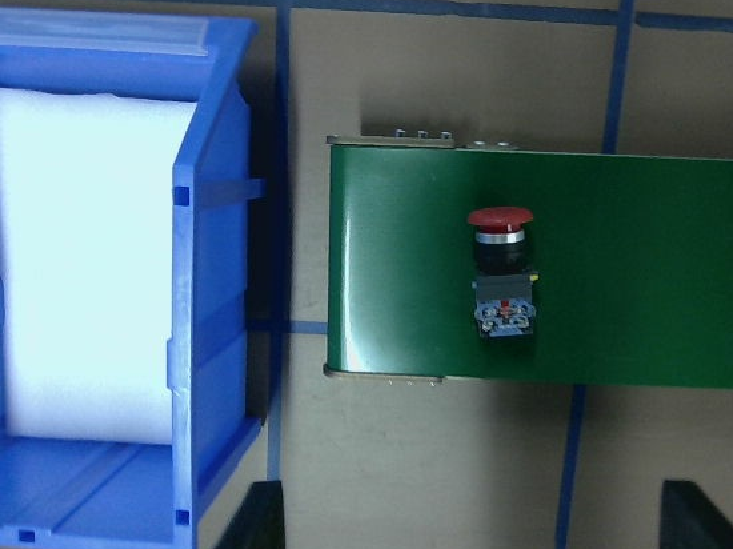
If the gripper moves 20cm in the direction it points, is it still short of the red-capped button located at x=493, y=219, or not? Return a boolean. true
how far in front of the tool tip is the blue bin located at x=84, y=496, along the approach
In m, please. 0.228m more.
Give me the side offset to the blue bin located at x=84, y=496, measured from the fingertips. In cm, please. It's 23.9cm left.
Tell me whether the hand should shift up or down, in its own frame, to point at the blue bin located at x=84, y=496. The gripper should go down.
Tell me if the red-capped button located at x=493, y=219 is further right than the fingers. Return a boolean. true
